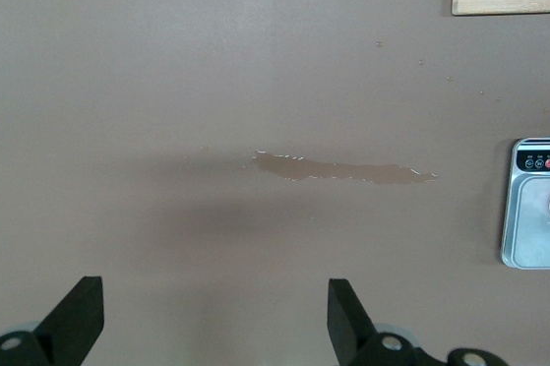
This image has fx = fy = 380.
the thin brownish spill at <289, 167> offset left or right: 0.083m right
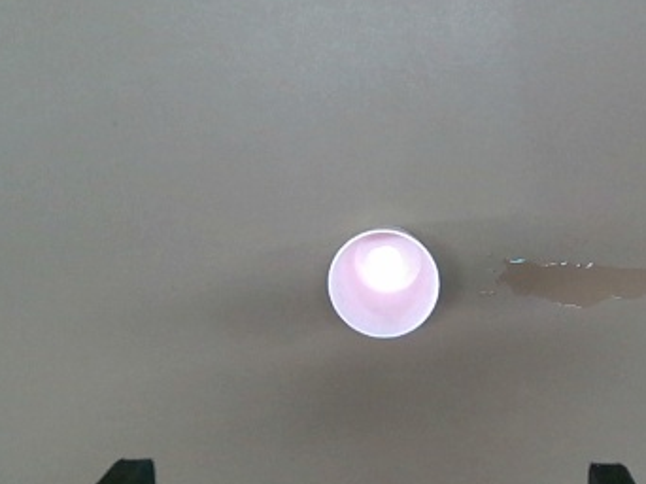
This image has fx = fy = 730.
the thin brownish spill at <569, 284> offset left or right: 0.129m right
